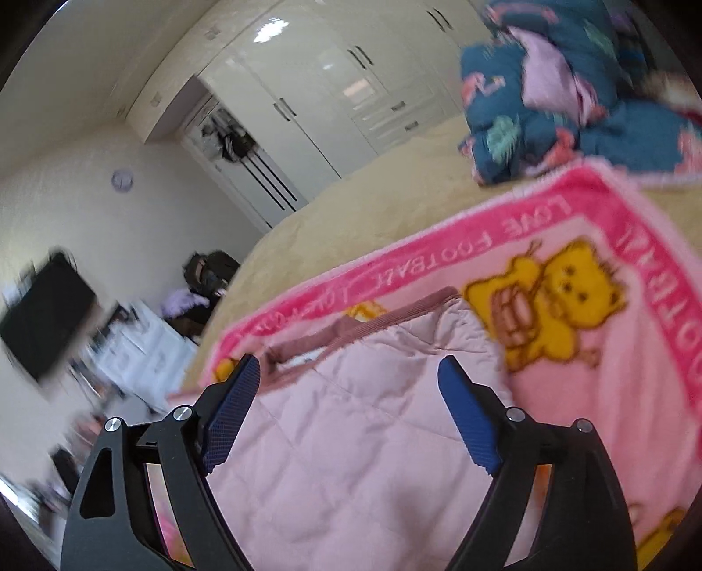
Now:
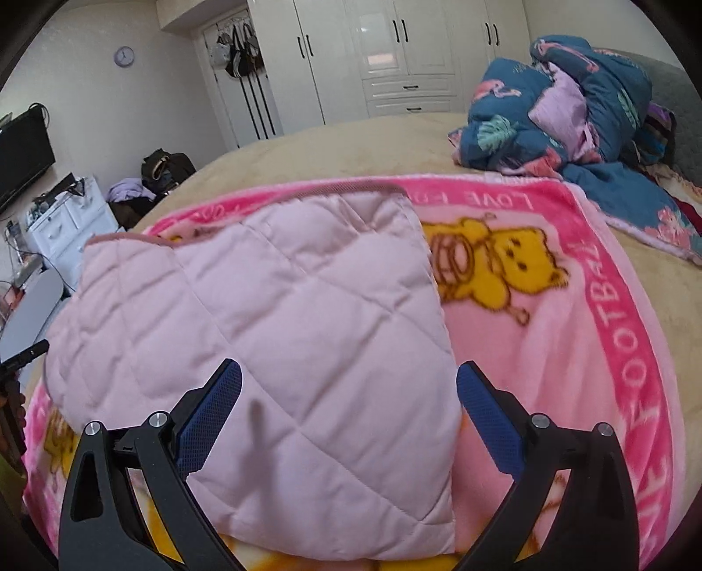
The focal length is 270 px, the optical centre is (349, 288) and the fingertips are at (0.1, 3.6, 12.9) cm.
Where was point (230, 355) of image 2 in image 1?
[351, 508]
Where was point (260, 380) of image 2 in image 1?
[384, 525]
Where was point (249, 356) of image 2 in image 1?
[370, 508]
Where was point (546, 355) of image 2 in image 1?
[620, 392]
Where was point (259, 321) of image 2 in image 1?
[367, 474]
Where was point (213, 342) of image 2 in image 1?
[335, 499]
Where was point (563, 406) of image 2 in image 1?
[638, 438]
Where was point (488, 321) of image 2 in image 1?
[562, 376]
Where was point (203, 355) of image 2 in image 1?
[330, 509]
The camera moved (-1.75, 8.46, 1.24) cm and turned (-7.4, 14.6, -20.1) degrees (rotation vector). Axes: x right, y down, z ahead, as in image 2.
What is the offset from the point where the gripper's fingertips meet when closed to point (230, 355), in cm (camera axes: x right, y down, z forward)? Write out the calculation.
Match in image 1: (351, 508)
Lens distortion: too large to triangulate
Depth ≈ 14.8 cm
Right of the camera ≈ -7.2 cm
Down from the camera ≈ 4.0 cm
From the fingertips = (right, down, depth) − fingertips = (-7.2, 4.0, 14.8) − (0.1, 3.6, 12.9) = (-7.3, 0.4, 1.9) cm
Is that point where the fingertips would close? no
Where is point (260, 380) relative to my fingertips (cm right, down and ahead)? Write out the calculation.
Match in image 1: (384, 525)
Lens distortion: too large to triangulate
Depth ≈ 13.5 cm
Right of the camera ≈ -4.8 cm
Down from the camera ≈ 5.0 cm
From the fingertips = (right, down, depth) − fingertips = (-4.8, 5.0, 13.5) − (0.1, 3.6, 12.9) = (-4.9, 1.4, 0.6) cm
Is that point where the fingertips would close? maybe
